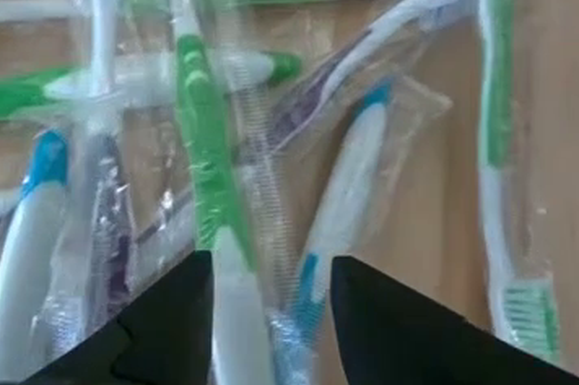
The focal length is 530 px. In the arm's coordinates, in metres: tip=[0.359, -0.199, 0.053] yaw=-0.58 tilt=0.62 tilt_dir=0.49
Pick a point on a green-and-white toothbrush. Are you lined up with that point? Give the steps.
Green-and-white toothbrush: at (208, 164)
Where the gripper would land if it went straight down: (241, 276)
Offset right in the image ≈ -0.007 m
Offset up in the image ≈ 0.028 m
Image right, in the arm's axes = (cos(yaw), sin(yaw)) = (cos(-0.58), sin(-0.58)) = (0.836, -0.548)
Image up, in the arm's axes = (-sin(yaw), cos(yaw)) = (0.548, 0.836)
Move = offset right · image right + offset up · image up = -0.007 · (0.836, -0.548) + 0.028 · (0.548, 0.836) = (0.009, 0.027) m
New position = tip + move = (0.359, -0.199) + (0.009, 0.027) = (0.368, -0.172) m
Length of the move = √(0.009² + 0.027²) = 0.028 m
Lined up (within 0.02 m)? 0.028 ≥ 0.02, so no
